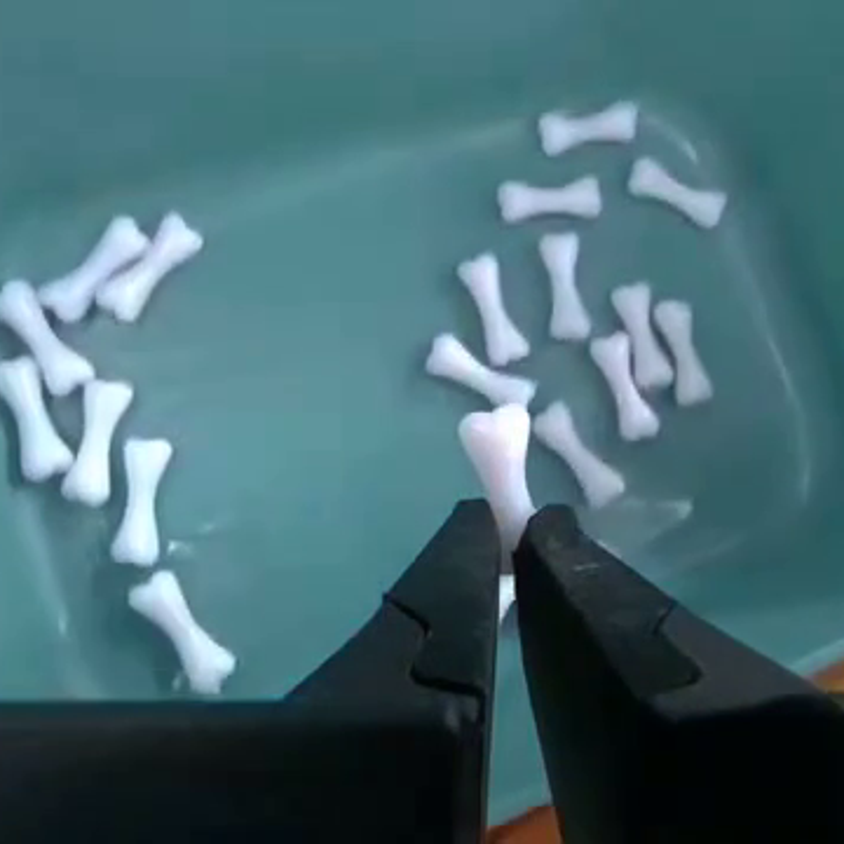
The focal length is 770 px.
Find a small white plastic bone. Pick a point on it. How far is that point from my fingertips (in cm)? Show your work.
Where the fingertips would meet: pixel (520, 551), depth ≈ 10.9 cm
Small white plastic bone: pixel (158, 599), depth ≈ 14.9 cm
Forward = object depth − fingertip depth = 14.9 − 10.9 = 4.0 cm
Right of the fingertips ≈ -6.7 cm
Down from the fingertips ≈ 1.6 cm
Straight-line distance = √(forward² + right² + down²) = √(4.0² + (-6.7)² + 1.6²) = 8.0 cm
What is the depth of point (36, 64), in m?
0.121
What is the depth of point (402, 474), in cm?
16.4
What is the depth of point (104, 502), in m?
0.152
